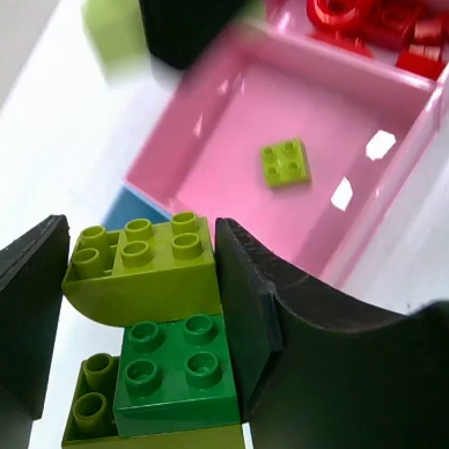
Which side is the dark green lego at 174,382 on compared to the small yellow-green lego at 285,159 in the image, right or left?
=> Left
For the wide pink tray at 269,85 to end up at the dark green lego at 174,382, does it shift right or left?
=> Left
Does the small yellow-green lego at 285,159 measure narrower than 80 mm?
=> Yes
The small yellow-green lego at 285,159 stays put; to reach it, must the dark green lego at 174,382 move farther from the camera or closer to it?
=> Farther
